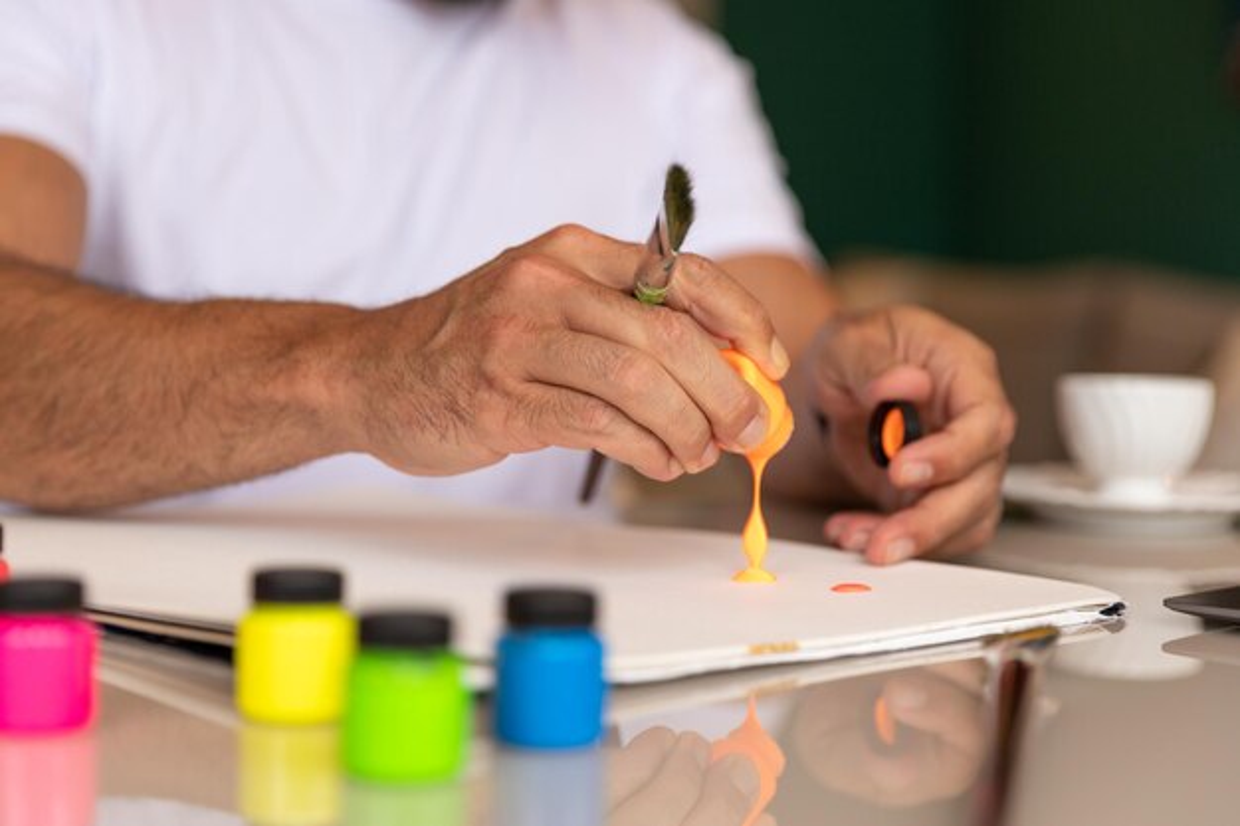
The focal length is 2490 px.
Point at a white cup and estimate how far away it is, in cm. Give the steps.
Location: (1134, 428)
Endpoints: (1060, 426), (1209, 430)
Span in pixels = sqrt((1209 - 1060)^2 + (430 - 426)^2) = 149 px
True span ≈ 8.2 cm
Depth = focal length * true span / span in pixels = 2490 * 8.2 / 149 = 137.0 cm
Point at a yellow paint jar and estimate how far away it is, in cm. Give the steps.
Location: (294, 648)
Endpoints: (284, 723), (306, 569)
Span in pixels = sqrt((306 - 284)^2 + (723 - 569)^2) = 156 px
True span ≈ 4.7 cm
Depth = focal length * true span / span in pixels = 2490 * 4.7 / 156 = 75.0 cm
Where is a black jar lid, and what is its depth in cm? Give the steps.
Location: (551, 609)
Endpoints: (506, 607), (597, 609)
Span in pixels = sqrt((597 - 506)^2 + (609 - 607)^2) = 91 px
True span ≈ 2.6 cm
Depth = focal length * true span / span in pixels = 2490 * 2.6 / 91 = 71.1 cm
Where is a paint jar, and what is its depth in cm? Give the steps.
Location: (407, 700)
Endpoints: (405, 781), (407, 611)
Span in pixels = sqrt((407 - 405)^2 + (781 - 611)^2) = 170 px
True span ≈ 4.7 cm
Depth = focal length * true span / span in pixels = 2490 * 4.7 / 170 = 68.8 cm
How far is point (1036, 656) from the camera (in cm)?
90.0
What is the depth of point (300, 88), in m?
1.594
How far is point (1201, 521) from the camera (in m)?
1.370
